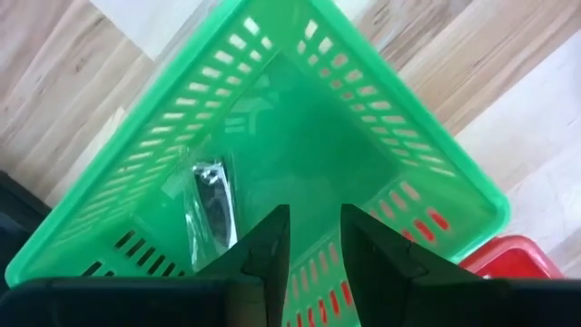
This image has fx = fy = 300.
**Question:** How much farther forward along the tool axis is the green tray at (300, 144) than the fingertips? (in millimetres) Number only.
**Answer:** 46

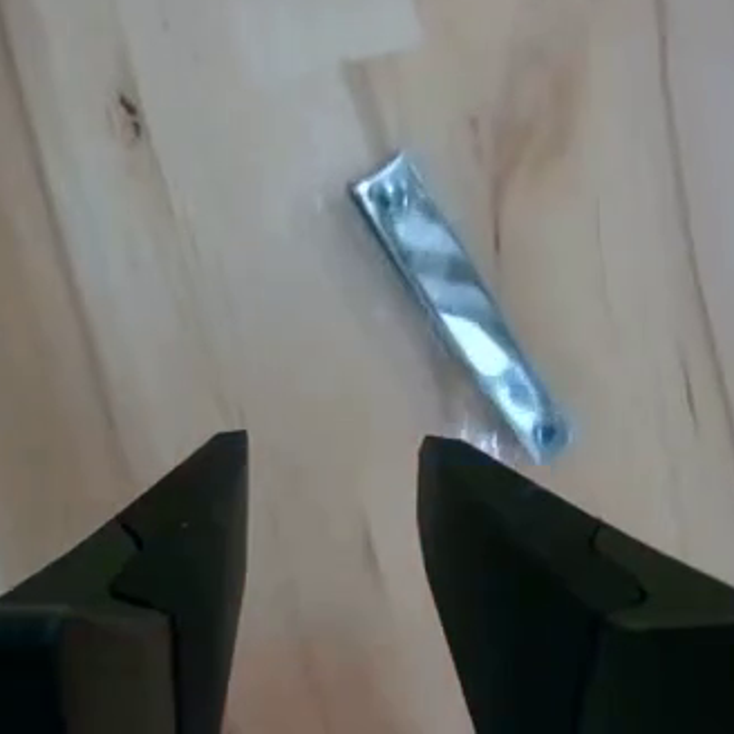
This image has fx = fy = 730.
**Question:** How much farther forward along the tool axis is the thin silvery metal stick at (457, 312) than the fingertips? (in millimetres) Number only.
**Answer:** 70

